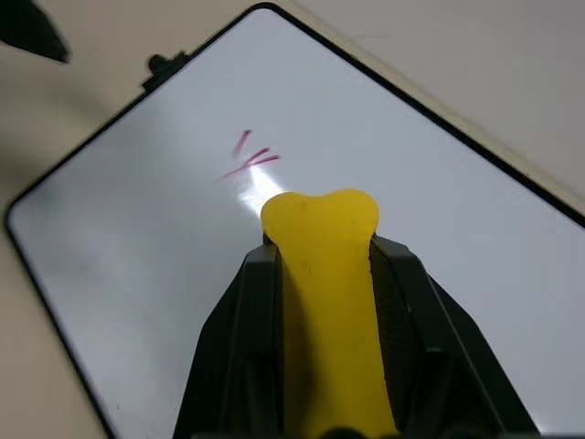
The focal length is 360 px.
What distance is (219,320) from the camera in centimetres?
6.9

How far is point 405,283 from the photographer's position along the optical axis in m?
0.074

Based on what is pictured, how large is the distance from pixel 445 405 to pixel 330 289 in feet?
0.126

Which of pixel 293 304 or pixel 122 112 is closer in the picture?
pixel 293 304

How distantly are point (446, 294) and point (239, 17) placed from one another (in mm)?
171

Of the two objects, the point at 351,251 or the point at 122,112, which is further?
the point at 122,112

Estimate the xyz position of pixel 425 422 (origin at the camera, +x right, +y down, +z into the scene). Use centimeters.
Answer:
(2.6, 3.8, 6.7)

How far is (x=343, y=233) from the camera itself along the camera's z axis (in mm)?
102

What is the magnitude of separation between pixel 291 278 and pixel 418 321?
39 millimetres

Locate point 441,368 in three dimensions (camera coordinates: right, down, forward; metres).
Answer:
(0.027, 0.026, 0.062)

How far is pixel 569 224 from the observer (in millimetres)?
123

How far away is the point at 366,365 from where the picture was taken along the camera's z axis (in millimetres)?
88

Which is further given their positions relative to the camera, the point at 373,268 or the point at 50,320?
the point at 50,320

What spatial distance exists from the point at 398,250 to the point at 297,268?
2.7cm

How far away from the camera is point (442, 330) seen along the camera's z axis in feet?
0.211

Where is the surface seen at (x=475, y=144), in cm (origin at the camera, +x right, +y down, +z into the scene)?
(7.4, -2.9, 14.0)

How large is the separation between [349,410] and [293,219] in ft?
0.168

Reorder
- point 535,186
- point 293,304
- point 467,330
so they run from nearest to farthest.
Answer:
point 467,330
point 293,304
point 535,186

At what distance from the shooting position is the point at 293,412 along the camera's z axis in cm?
8.6

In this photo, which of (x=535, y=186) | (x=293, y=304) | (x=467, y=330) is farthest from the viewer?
(x=535, y=186)

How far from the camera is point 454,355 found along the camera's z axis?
61mm

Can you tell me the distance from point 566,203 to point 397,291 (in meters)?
0.094

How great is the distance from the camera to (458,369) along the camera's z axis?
0.199ft
